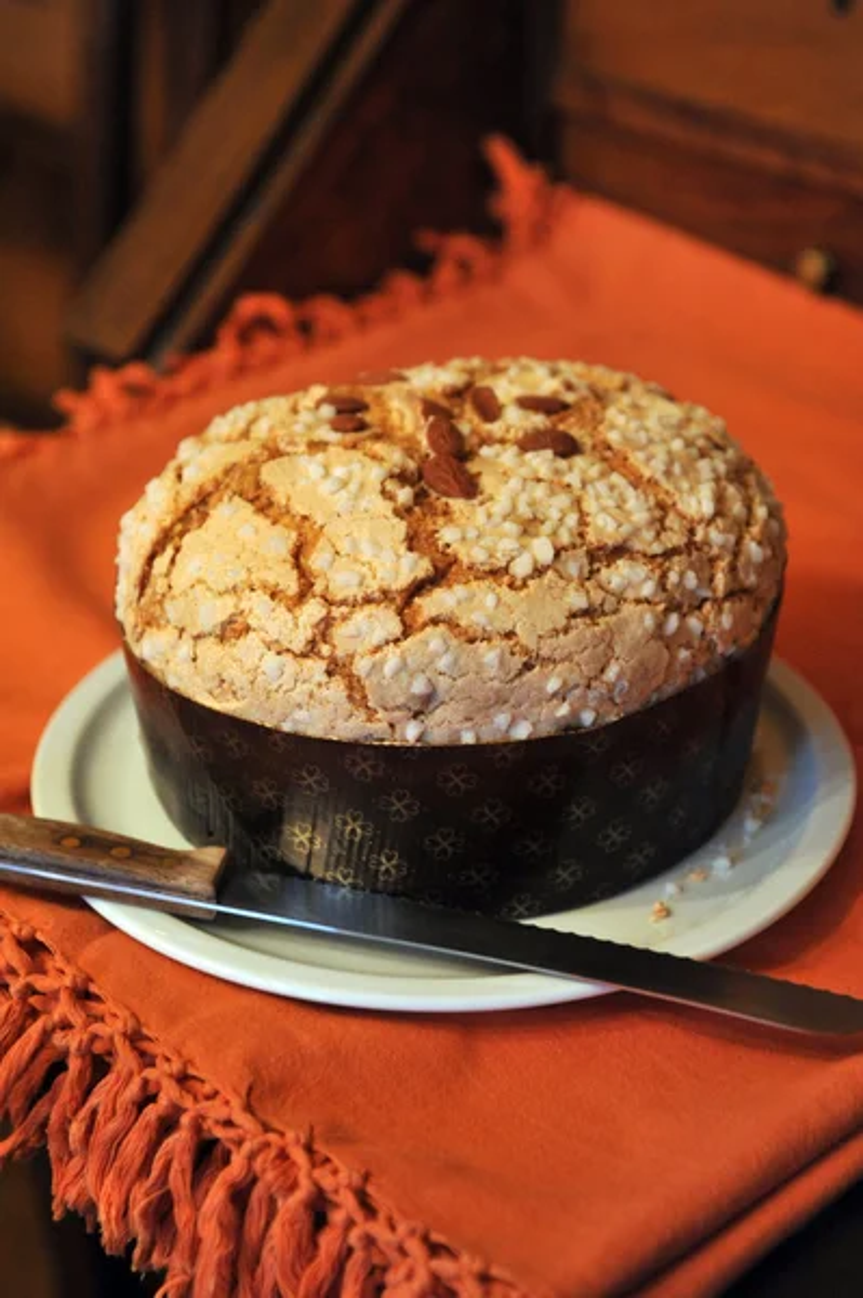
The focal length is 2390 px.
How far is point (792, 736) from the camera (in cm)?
85.9
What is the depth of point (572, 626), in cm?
74.1
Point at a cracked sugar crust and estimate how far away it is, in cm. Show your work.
Position in the image: (448, 552)
Edges: (117, 578), (779, 533)
Size in the image = √((779 − 117)² + (578 − 533)²) = 664 px
Actual size ≈ 21.1 cm
Distance = focal length × actual size ÷ size in the image = 2390 × 21.1 ÷ 664 = 75.9 cm
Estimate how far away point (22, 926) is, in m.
0.757
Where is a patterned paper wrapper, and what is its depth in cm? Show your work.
Position in the image: (463, 795)
Edges: (165, 801), (742, 782)
Size in the image = √((742 − 165)² + (801 − 782)²) = 577 px
Actual size ≈ 18.4 cm
Distance = focal length × actual size ÷ size in the image = 2390 × 18.4 ÷ 577 = 76.2 cm
